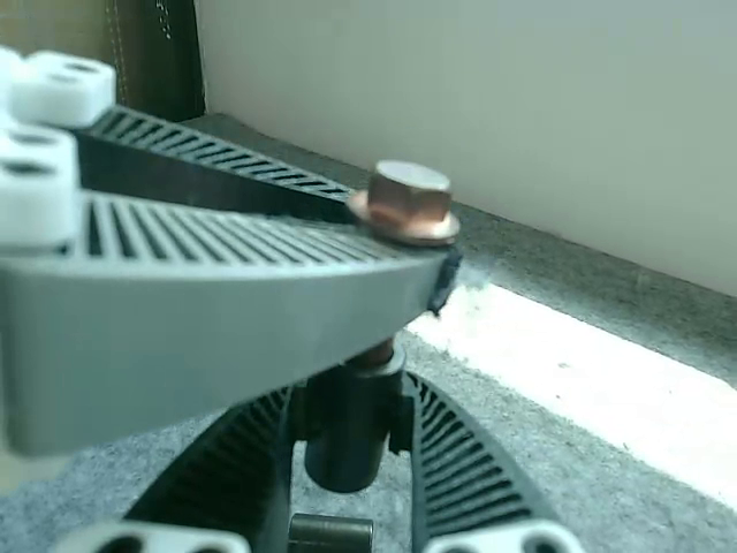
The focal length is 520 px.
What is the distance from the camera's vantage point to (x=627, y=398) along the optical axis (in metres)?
0.310

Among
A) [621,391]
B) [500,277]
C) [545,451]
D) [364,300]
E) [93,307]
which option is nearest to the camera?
[93,307]

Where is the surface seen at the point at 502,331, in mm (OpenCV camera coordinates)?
(84, 37, 358)

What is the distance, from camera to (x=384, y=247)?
0.086 m

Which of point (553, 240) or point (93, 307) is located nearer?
point (93, 307)

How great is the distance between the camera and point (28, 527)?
219mm

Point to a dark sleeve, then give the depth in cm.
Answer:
(343, 431), 11.5 cm

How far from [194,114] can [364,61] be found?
31.5 cm

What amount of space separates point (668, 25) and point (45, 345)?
447mm

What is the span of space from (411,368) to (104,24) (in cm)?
58.3

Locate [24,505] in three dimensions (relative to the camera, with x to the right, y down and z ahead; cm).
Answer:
(-15.7, 10.0, 22.7)

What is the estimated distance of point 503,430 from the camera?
28.2 centimetres

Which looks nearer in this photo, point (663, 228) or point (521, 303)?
point (521, 303)

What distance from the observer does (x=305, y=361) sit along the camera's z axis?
0.067 metres

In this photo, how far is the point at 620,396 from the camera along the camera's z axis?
1.020 ft

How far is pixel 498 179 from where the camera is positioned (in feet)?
1.664

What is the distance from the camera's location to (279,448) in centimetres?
9.6

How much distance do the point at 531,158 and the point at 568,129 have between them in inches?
1.64
